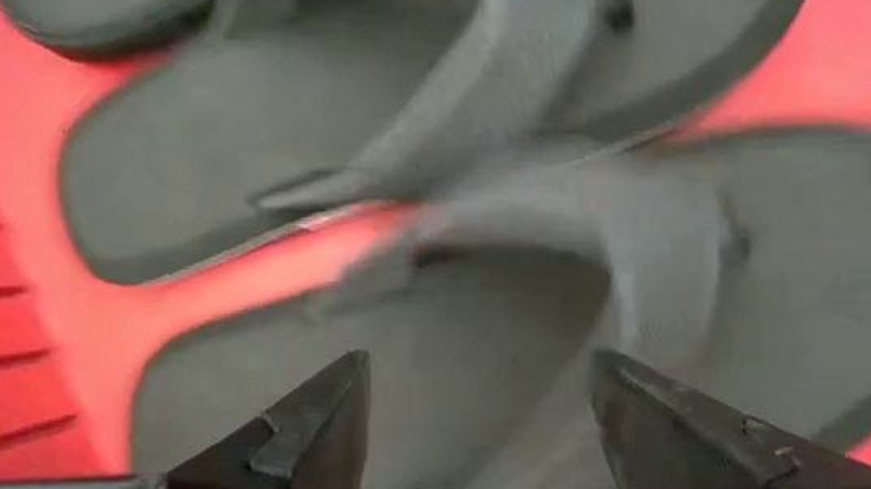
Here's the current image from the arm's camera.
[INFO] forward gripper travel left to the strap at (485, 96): 0.078 m
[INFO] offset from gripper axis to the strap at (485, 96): right by 0.006 m, then up by 0.052 m
